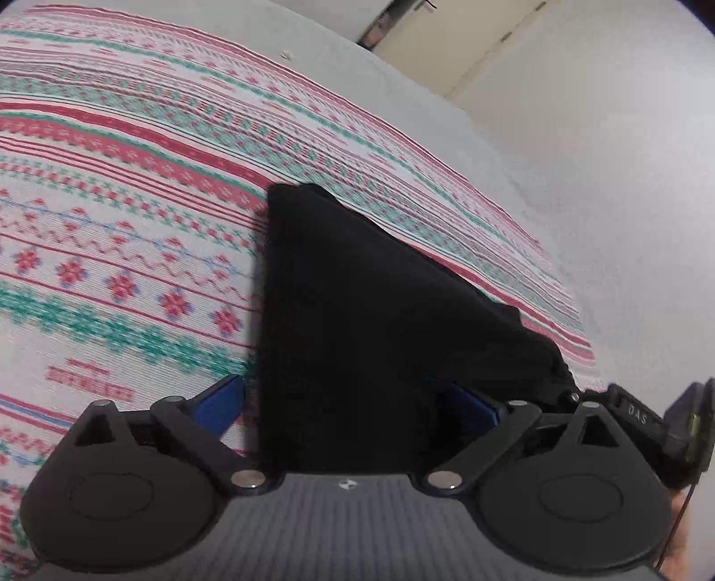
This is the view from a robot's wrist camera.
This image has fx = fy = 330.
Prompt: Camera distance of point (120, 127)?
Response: Maybe 16.1 centimeters.

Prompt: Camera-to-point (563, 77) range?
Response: Approximately 132.0 centimeters.

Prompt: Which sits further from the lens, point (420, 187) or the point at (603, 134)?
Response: I'd go with the point at (603, 134).

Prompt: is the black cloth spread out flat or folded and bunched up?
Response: folded and bunched up

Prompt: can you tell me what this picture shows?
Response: a gripper is at a piece of black cloth lying on a patterned fabric surface, with a plain grey area behind it.

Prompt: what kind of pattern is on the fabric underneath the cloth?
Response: red, green and blue stripes with little flowers and zigzags

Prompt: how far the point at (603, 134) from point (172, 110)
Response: Looks like 186.6 centimeters.

